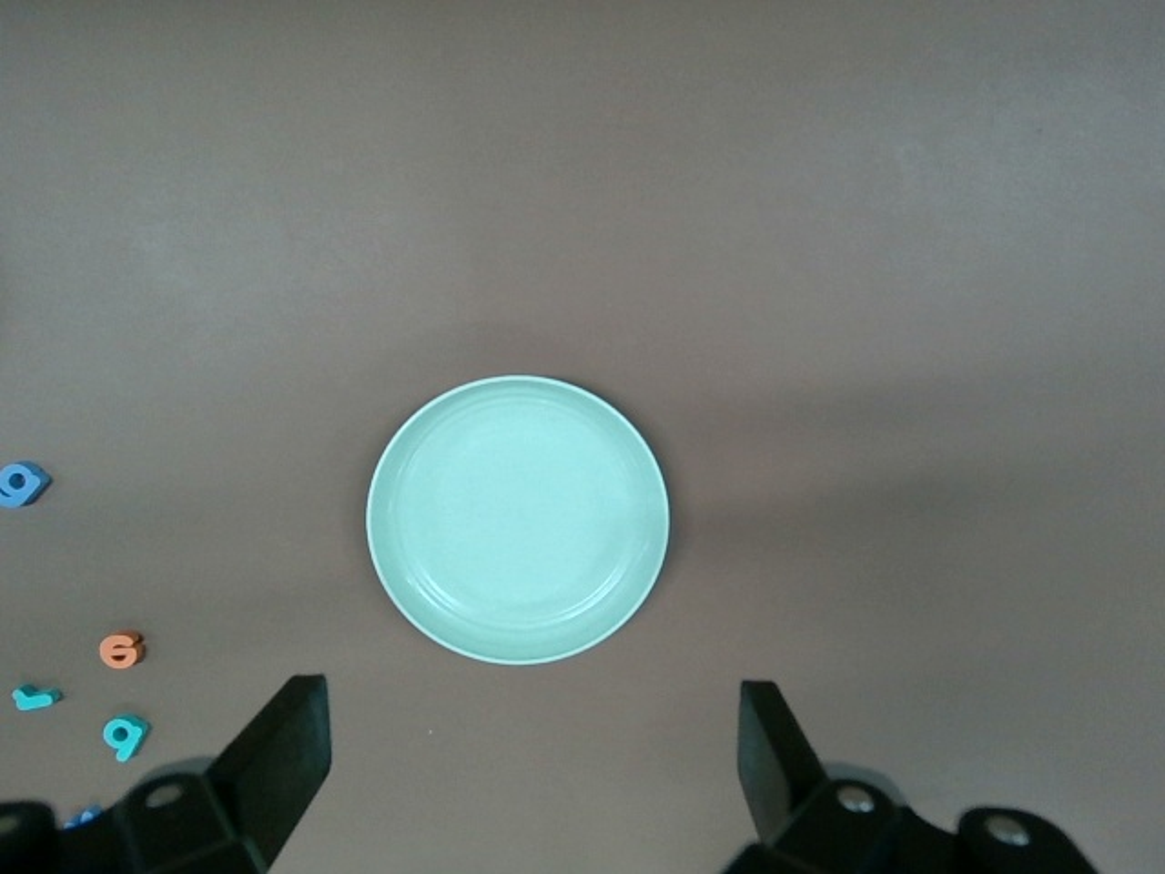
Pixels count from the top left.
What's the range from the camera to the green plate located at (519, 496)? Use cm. 48.3
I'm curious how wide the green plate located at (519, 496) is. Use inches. 7.8
